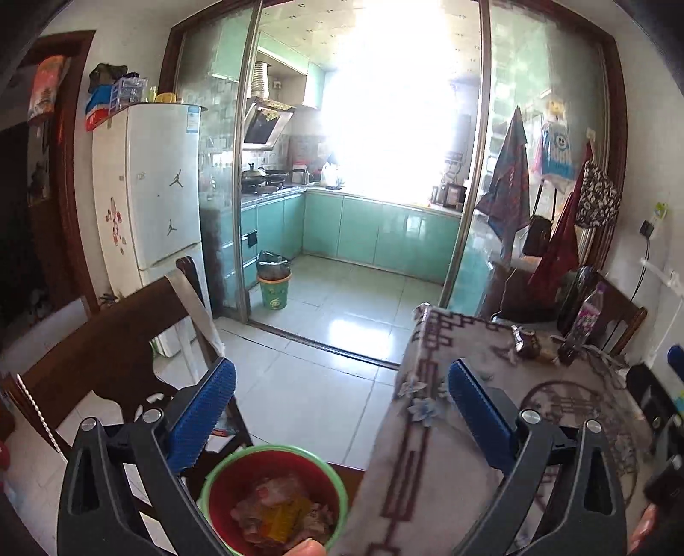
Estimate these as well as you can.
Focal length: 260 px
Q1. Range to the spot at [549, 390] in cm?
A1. 45.1 cm.

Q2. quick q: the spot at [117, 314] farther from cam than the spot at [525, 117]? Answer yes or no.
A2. No.

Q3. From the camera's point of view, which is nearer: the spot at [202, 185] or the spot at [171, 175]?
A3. The spot at [171, 175].

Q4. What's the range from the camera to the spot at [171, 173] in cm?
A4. 105.3 cm.

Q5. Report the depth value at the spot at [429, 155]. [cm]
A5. 254.3 cm.

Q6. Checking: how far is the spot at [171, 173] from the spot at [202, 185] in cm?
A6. 40.1 cm.

